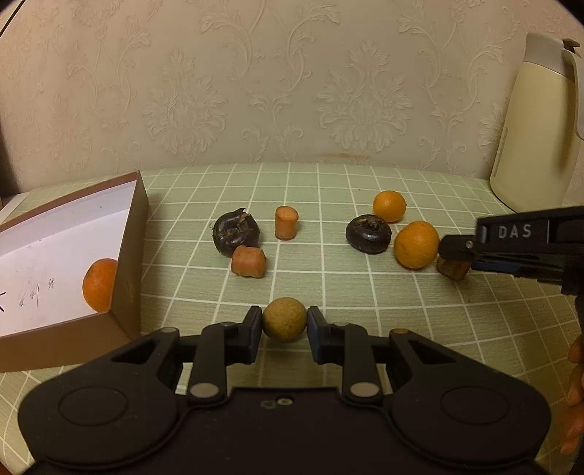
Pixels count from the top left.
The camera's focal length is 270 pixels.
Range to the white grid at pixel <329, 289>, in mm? 193 mm.
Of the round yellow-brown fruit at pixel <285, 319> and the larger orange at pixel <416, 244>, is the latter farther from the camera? Yes.
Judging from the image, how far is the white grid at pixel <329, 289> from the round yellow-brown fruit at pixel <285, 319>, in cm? 6.9 cm.
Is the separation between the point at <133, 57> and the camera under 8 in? No.
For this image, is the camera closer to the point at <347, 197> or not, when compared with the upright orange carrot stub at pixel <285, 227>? No.
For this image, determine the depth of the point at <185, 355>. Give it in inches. 3.6 in.
